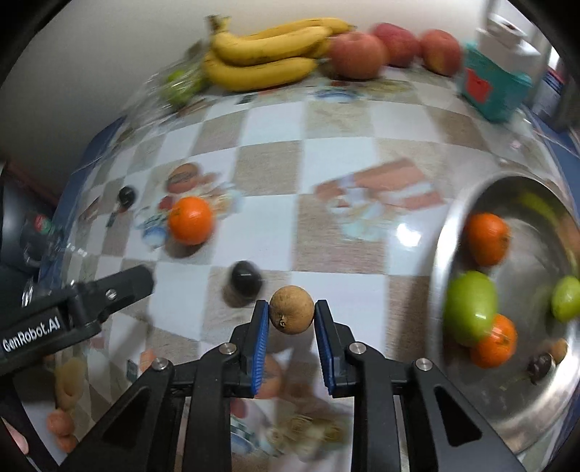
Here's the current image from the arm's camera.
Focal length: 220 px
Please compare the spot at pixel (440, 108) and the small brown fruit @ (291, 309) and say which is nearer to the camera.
Going with the small brown fruit @ (291, 309).
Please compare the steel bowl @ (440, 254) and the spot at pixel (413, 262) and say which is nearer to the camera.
Going with the steel bowl @ (440, 254).
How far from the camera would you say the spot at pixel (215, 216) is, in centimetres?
Estimated at 18.6 centimetres.
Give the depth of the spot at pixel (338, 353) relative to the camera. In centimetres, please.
It's roughly 7.7 centimetres from the lens.
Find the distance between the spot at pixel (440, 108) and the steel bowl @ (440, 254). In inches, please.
Around 7.6 inches.
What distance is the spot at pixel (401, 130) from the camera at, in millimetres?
Its depth is about 168 millimetres.
